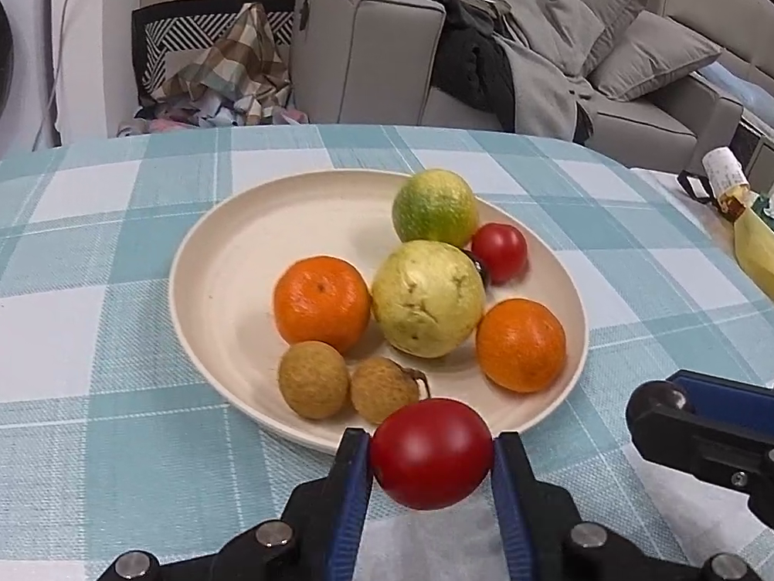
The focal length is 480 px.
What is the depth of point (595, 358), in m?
0.24
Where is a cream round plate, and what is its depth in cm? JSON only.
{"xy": [213, 277], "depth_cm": 21.5}
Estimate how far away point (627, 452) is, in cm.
20.3
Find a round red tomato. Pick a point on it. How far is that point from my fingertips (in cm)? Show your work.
Where the fingertips would meet: at (429, 443), depth ≈ 13.1 cm
Round red tomato: at (432, 453), depth ≈ 10.9 cm
Ahead = object depth - fingertip depth = 10.9 - 13.1 = -2.2 cm
Right of the fingertips ≈ 0.1 cm
Down from the fingertips ≈ -0.3 cm
Distance = sqrt(ahead^2 + right^2 + down^2) = sqrt((-2.2)^2 + 0.1^2 + (-0.3)^2) = 2.2 cm
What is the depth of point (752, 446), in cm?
11.6
